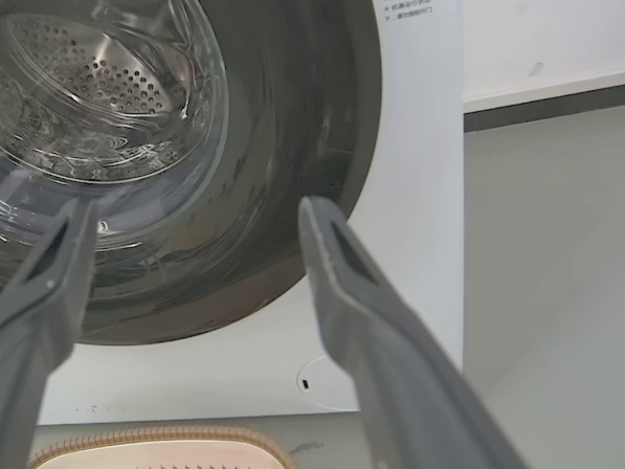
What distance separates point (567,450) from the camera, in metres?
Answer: roughly 0.616 m
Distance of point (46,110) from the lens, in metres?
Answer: roughly 0.416 m
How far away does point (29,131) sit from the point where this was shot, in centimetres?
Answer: roughly 42.6 cm
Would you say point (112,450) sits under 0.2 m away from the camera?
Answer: no
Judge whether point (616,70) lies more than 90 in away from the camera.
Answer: no
